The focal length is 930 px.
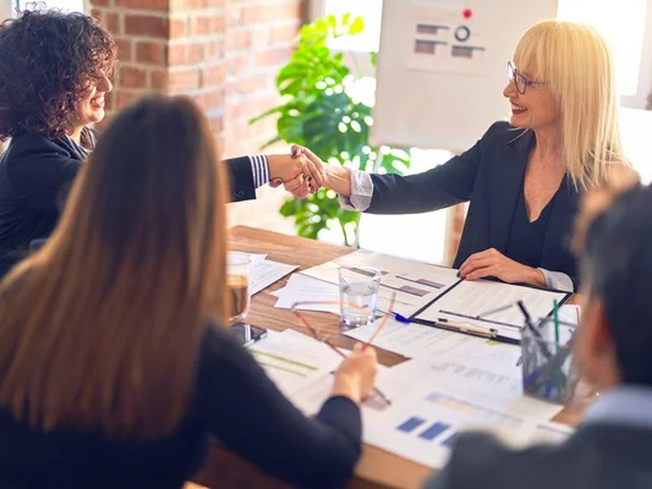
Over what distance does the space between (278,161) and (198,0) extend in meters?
0.82

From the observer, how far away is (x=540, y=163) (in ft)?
7.69

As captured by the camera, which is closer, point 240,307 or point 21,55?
point 240,307

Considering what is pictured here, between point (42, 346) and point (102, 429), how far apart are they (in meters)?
0.12

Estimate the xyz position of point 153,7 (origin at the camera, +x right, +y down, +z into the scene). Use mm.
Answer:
(-536, -736, 2886)

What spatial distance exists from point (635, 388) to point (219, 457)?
2.17ft

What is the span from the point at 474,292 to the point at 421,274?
6.0 inches

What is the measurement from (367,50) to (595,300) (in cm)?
280

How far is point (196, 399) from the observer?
3.76 ft

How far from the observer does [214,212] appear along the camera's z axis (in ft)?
3.78

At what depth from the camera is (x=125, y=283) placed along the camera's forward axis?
110cm

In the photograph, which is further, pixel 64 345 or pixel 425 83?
pixel 425 83

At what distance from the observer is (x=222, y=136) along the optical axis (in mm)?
3205

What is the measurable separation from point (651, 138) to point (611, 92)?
1020mm

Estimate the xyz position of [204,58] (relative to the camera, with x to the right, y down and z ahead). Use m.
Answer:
(-0.40, -0.61, 3.06)

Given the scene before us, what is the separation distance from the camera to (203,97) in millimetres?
3064

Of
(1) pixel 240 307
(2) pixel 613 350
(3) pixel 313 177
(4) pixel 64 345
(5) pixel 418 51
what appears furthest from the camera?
(5) pixel 418 51

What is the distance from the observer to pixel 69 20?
7.13 feet

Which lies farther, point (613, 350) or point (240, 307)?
point (240, 307)

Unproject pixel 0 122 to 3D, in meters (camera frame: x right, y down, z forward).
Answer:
(-0.76, -0.28, 2.16)

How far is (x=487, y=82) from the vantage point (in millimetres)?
3050

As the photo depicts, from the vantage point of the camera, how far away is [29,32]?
2.13m

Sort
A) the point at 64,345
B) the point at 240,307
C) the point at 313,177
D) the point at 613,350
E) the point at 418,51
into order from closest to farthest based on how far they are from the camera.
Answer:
the point at 613,350 < the point at 64,345 < the point at 240,307 < the point at 313,177 < the point at 418,51
